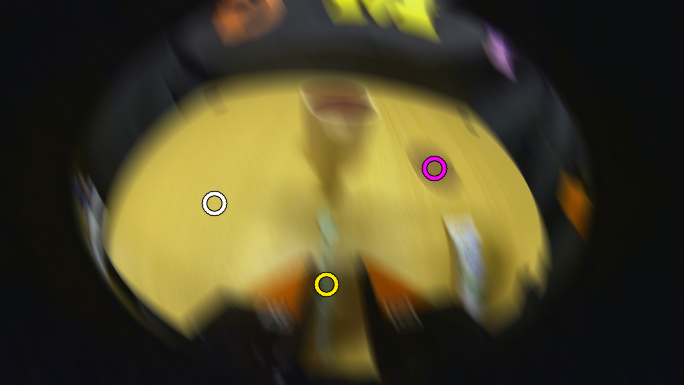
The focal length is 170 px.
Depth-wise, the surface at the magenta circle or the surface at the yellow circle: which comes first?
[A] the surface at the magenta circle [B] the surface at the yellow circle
B

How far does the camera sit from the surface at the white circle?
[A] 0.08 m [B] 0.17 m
B

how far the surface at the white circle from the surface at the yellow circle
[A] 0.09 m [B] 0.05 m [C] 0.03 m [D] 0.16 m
D

